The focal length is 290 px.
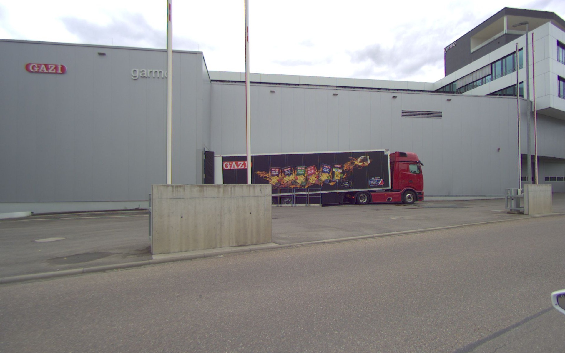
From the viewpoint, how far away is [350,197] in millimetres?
21651

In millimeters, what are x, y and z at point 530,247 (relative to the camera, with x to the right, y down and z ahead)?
(5647, 1516, 6653)

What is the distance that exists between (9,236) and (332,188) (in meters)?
17.1

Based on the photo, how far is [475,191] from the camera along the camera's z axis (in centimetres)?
2733

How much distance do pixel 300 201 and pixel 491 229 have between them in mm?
11650

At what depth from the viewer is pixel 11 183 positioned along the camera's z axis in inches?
652

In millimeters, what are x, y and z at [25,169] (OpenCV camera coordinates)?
(-14921, -489, 16690)

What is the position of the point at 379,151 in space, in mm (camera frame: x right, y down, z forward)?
(7125, -1913, 21703)

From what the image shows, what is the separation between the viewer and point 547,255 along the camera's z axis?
6.02 metres

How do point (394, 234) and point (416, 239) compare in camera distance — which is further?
point (394, 234)

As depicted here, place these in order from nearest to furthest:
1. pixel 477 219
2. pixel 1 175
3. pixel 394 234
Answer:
pixel 394 234 → pixel 477 219 → pixel 1 175

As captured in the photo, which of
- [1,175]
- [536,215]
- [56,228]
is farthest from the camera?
[1,175]

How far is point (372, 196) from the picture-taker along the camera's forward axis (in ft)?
70.9

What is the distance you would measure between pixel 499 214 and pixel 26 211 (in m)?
24.1

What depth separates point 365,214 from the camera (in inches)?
524

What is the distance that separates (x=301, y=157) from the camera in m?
20.7

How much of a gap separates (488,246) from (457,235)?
4.47 feet

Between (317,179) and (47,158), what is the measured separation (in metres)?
16.8

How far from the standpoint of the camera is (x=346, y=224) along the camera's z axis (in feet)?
31.7

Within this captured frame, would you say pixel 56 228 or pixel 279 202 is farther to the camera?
pixel 279 202

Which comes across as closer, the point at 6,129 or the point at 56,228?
the point at 56,228

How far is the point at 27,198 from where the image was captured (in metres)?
16.7

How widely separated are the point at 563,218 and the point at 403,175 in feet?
34.7
